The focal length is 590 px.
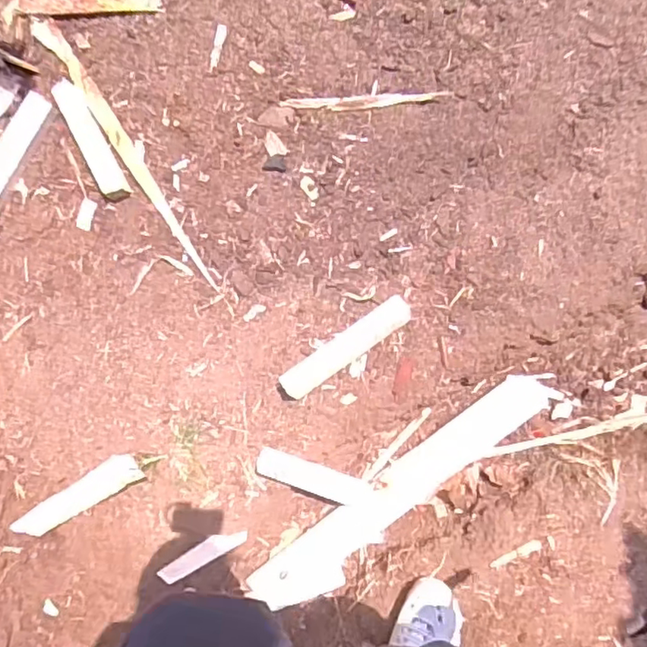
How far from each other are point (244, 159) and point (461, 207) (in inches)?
18.99

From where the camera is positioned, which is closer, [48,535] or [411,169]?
[411,169]

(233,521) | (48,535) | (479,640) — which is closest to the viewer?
(479,640)

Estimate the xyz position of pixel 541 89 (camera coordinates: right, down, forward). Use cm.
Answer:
(47.1, -50.3, 126.5)

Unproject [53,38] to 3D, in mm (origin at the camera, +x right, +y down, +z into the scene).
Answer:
(-672, -709, 1460)

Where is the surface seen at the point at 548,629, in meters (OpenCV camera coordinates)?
(0.436, 0.593, 1.136)

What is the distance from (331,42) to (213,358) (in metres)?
0.75

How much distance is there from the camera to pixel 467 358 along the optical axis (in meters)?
1.23

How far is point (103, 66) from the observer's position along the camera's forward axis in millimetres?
1401

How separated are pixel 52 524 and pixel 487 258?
1136mm

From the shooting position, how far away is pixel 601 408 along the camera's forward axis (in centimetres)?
130.8

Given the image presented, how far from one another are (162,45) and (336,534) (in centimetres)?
120.3

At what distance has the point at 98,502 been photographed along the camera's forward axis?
1249mm

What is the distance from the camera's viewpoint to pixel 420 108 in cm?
127.4

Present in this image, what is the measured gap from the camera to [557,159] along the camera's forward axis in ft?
4.03

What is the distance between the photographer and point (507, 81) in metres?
1.27

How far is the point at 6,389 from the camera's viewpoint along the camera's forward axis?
1.28 metres

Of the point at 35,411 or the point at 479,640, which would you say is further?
the point at 35,411

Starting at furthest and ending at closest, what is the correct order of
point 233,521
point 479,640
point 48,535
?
point 48,535, point 233,521, point 479,640

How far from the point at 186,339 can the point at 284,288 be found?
0.23m

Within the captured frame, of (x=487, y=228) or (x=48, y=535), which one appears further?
(x=48, y=535)

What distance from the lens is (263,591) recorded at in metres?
1.33

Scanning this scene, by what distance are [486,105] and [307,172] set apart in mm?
413
